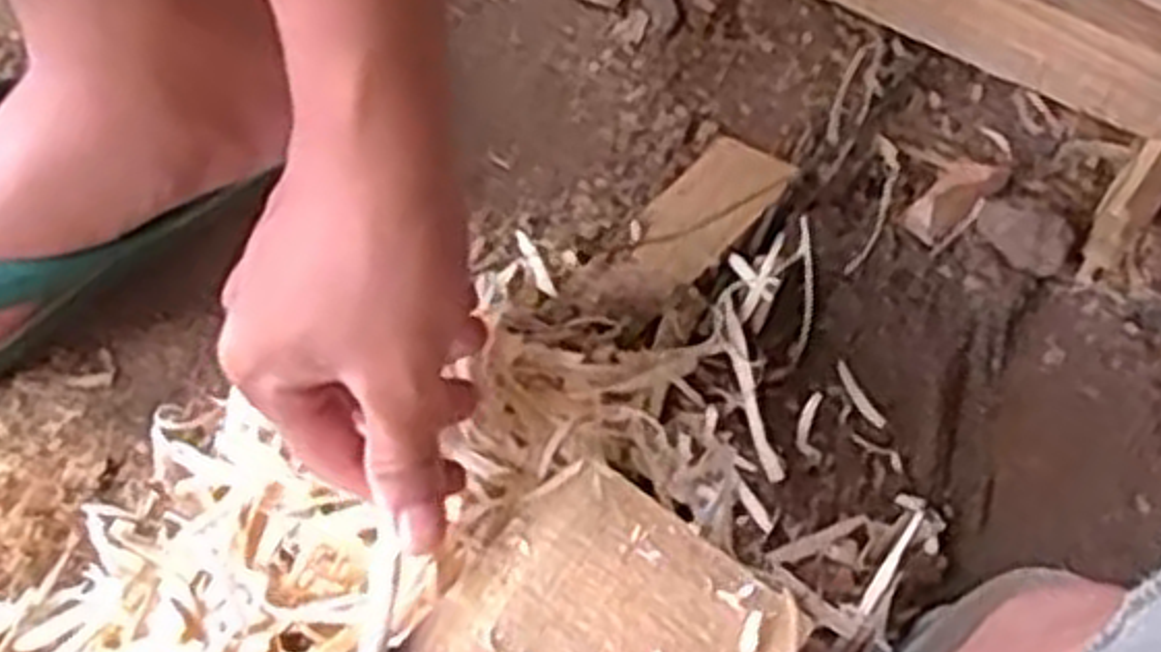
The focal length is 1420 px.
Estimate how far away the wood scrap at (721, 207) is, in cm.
54.5
